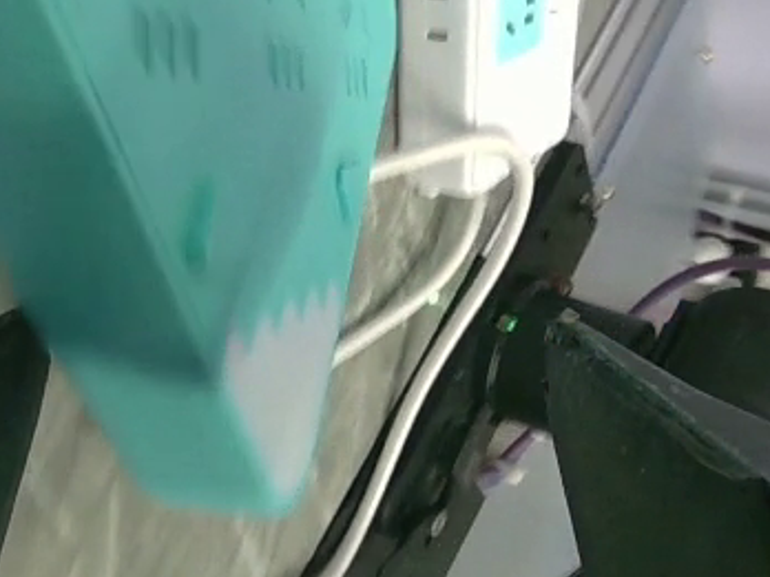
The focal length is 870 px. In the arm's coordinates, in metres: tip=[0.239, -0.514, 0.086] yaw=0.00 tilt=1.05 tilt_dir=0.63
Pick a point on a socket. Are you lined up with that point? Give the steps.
Socket: at (113, 71)
Where the gripper would land if lowered straight down: (272, 326)
Error right in the image ≈ -0.035 m
Error up in the image ≈ 0.050 m
Image right, in the arm's axes = (cos(yaw), sin(yaw)) = (cos(0.00), sin(0.00)) = (1.000, 0.000)
Image up, in the arm's axes = (-sin(yaw), cos(yaw)) = (0.000, 1.000)
Move = error right × image right + error up × image up = -0.035 × (1.000, 0.000) + 0.050 × (0.000, 1.000) = (-0.035, 0.050) m
Goal = tip + move = (0.239, -0.514) + (-0.035, 0.050) = (0.204, -0.464) m
Distance to move = √((-0.035)² + 0.050²) = 0.061 m
Lined up (within 0.02 m)? 0.061 ≥ 0.02, so no
